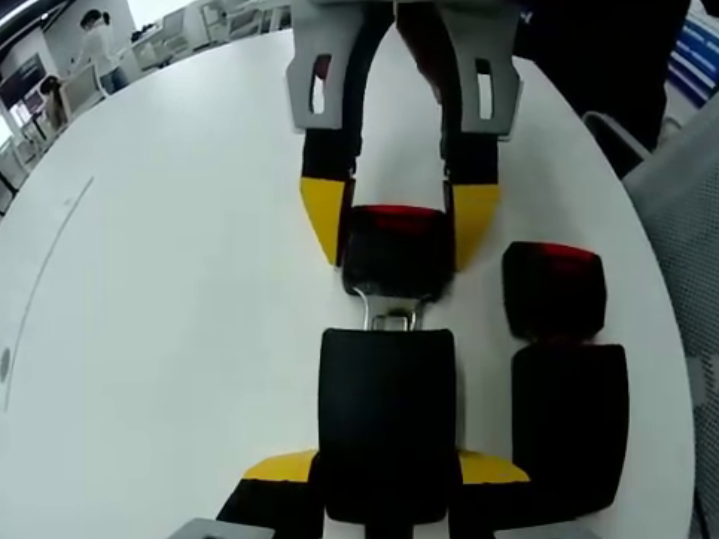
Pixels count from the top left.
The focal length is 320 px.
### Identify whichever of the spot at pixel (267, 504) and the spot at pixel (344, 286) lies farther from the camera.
the spot at pixel (344, 286)

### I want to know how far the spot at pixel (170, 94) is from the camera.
approx. 362 millimeters

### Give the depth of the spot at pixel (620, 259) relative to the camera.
approx. 166 millimeters

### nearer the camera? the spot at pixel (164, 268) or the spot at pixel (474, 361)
the spot at pixel (474, 361)

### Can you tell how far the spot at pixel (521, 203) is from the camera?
approx. 194 millimeters

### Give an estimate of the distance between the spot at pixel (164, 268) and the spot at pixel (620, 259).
approx. 318 millimeters

